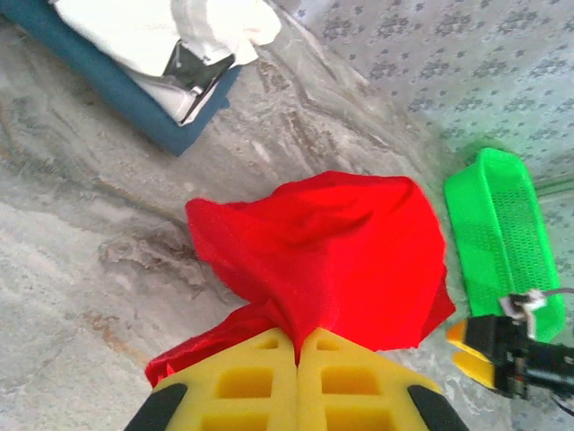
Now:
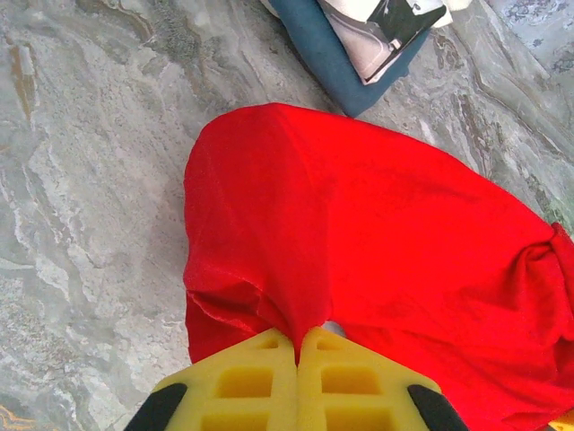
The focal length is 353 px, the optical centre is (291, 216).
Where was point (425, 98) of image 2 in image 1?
[255, 121]
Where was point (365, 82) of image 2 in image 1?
[180, 124]
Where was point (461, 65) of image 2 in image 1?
[286, 85]
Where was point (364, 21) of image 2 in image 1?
[160, 75]
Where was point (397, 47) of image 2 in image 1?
[200, 92]
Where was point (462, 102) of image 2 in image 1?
[292, 119]
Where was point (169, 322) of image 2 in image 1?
[10, 390]
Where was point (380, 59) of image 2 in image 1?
[187, 104]
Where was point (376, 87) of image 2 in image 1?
[193, 126]
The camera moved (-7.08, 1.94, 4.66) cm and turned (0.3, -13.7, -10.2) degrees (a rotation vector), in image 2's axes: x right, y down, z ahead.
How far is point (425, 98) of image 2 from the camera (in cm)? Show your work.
In image 1: (255, 121)
Lens distortion: small
With the camera's turn undone = (255, 121) rotated by (-0.3, 13.7, 10.2) degrees = (357, 125)
Shift in x = 357 - 425 = -68 px
Pixels from centre = 357 - 291 = 66 px
Depth = (focal length * move right - pixels from centre * move ahead) / shift = (353 * (-7.08) - 66 * 4.66) / (-68) = (-2499.24 - 307.56) / (-68) = -2806.8 / (-68) = 41.3 cm
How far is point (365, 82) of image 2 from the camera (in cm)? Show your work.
In image 1: (180, 124)
Lens distortion: small
With the camera's turn undone = (180, 124) rotated by (-0.3, 13.7, 10.2) degrees = (284, 119)
Shift in x = 284 - 365 = -81 px
Pixels from centre = 284 - 291 = -7 px
Depth = (focal length * move right - pixels from centre * move ahead) / shift = (353 * (-7.08) - (-7) * 4.66) / (-81) = (-2499.24 - (-32.62)) / (-81) = -2466.62 / (-81) = 30.5 cm
